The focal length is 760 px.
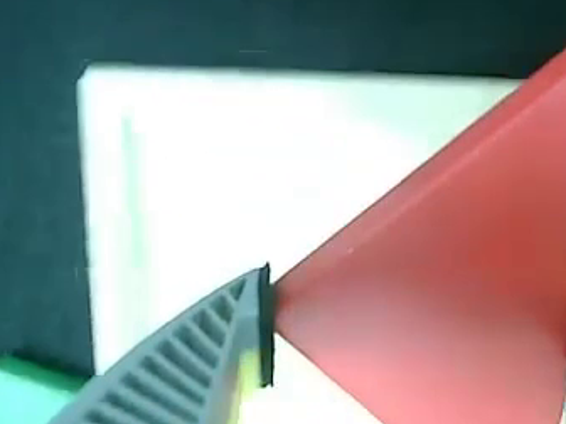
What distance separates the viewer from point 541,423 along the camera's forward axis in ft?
0.44

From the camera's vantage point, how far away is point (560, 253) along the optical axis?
0.402ft

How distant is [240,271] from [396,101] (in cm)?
5.8

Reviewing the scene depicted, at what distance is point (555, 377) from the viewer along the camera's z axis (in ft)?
0.43

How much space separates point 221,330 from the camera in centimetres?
11.6

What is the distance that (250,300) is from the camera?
0.12 meters

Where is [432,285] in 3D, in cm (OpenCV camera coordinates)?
(2.5, 1.2, 12.6)

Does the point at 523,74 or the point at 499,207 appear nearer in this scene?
the point at 499,207

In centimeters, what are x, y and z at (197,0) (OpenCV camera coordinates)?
(-2.0, -4.9, 17.8)

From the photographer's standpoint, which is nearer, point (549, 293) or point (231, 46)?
point (549, 293)

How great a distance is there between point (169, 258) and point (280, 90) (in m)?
0.05

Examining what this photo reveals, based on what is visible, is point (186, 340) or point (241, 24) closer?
point (186, 340)

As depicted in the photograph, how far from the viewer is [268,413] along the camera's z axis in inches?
7.95

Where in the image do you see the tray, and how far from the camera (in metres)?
(196, 170), 0.189 metres

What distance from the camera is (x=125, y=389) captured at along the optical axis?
0.10 metres

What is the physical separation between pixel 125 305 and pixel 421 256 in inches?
4.14

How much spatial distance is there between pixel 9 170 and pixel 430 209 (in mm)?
129

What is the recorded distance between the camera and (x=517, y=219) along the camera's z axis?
0.12 metres
